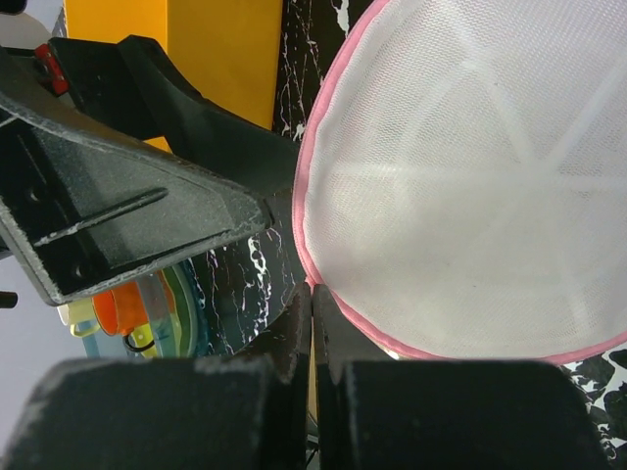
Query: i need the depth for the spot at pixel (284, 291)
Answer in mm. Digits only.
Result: 409
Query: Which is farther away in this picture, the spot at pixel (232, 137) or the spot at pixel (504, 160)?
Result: spot at pixel (232, 137)
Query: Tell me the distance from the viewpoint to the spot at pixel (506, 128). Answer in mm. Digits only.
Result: 128
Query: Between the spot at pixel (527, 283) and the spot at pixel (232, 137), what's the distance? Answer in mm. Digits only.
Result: 148
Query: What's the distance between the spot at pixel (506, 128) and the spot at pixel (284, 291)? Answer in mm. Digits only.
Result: 311
